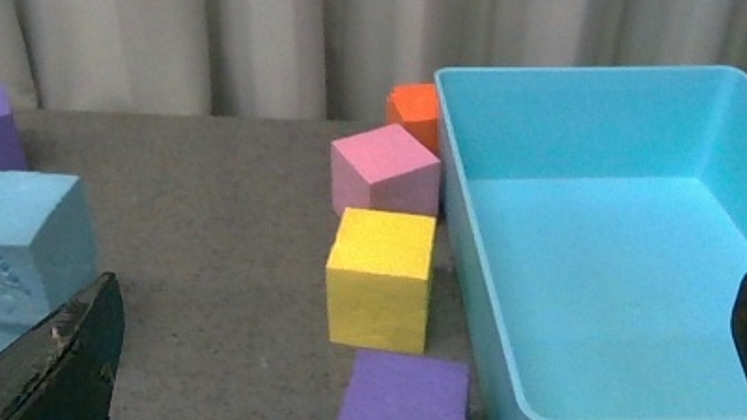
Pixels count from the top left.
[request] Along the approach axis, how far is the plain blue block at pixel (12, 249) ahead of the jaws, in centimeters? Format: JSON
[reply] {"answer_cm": 21.3}
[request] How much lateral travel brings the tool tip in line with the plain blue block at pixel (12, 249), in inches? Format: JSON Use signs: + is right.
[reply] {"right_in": -7.0}
